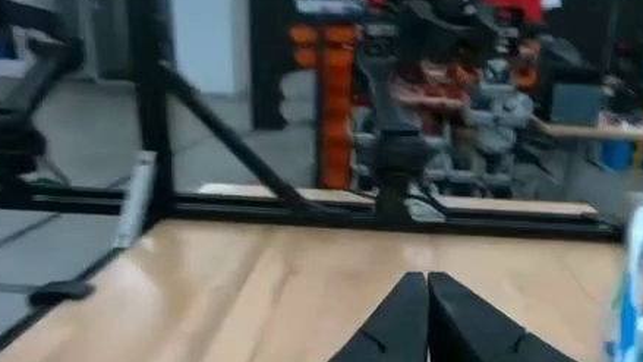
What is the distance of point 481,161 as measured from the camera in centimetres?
229.2

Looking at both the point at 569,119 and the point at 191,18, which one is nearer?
the point at 569,119

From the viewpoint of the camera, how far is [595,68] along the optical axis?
79.39 inches

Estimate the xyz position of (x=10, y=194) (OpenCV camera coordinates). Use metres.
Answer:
(-0.479, 0.023, 0.793)

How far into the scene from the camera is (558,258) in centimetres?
63.6

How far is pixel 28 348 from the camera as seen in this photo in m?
0.463

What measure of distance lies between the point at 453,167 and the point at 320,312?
1925mm

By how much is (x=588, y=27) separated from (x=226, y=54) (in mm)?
3387

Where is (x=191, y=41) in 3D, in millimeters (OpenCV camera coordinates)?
(-1289, -1392, 5036)

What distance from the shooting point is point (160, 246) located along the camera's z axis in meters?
0.677

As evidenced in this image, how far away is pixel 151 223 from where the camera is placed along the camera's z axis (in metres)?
0.755

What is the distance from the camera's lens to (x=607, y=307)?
1.686 feet

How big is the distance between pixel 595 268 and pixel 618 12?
4.290 m

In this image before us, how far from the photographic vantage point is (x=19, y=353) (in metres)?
0.454

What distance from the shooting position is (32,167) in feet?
2.593

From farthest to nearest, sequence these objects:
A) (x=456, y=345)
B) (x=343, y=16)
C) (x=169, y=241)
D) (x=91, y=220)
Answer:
(x=343, y=16)
(x=91, y=220)
(x=169, y=241)
(x=456, y=345)

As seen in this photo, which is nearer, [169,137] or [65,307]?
[65,307]

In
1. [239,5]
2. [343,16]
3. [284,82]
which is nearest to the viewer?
[343,16]

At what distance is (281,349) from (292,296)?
0.096m

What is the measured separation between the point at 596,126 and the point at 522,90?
38.3cm

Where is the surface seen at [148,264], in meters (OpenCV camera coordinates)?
(-0.217, 0.107, 0.624)

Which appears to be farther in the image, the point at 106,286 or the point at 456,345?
the point at 106,286

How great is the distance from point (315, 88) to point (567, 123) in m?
1.362
